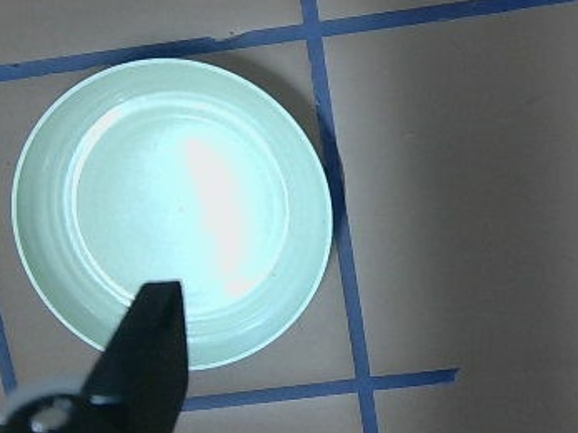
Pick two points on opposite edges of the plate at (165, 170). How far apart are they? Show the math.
Physical size ≈ 19.3 cm
Edges: (15, 176), (328, 244)
Size in pixels = √((328 - 15)² + (244 - 176)²) = 320 px
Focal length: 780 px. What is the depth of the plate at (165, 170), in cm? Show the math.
Distance = focal length · physical size / size in pixels = 780 · 19.3 / 320 = 47.0 cm
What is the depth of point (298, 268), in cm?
48.3
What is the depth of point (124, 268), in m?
0.49
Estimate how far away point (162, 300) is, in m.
0.13
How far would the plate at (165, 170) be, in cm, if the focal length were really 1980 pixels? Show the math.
Distance = focal length · physical size / size in pixels = 1980 · 19.3 / 320 = 119.4 cm
